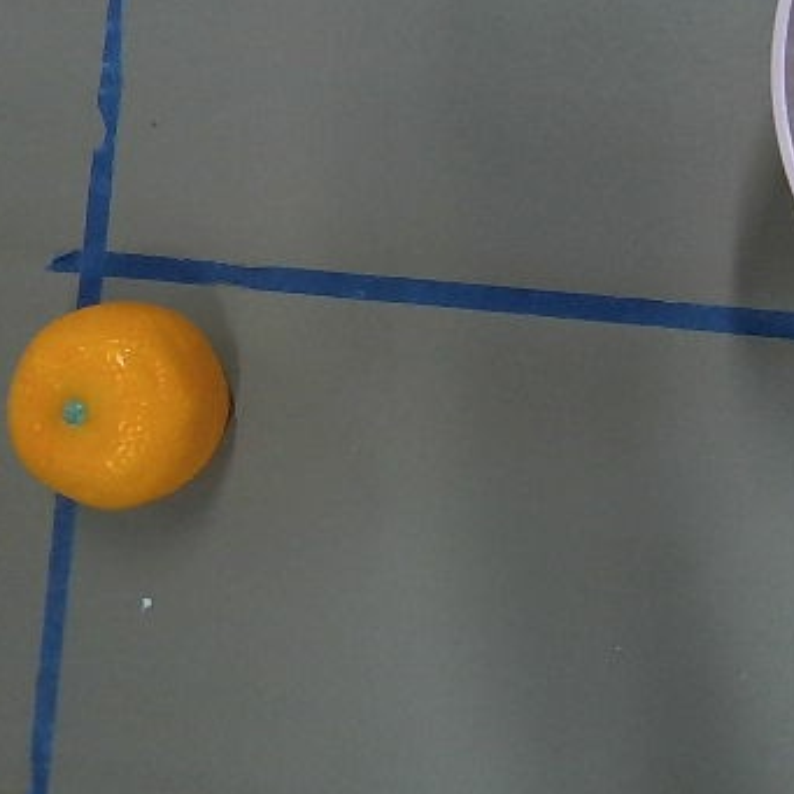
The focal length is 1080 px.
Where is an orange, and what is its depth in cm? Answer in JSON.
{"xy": [119, 399], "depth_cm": 37.3}
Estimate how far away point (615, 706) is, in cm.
39.8
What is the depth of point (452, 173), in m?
0.41
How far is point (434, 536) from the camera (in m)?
0.41
